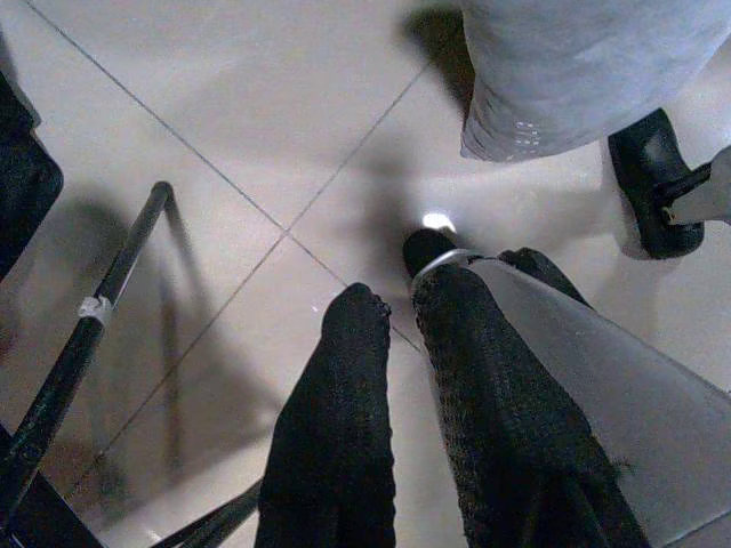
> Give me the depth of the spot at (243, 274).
653 mm
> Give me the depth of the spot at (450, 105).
589 mm
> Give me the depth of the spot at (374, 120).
570 mm
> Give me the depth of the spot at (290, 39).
573 mm
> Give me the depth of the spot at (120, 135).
616 mm
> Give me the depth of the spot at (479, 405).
66 mm
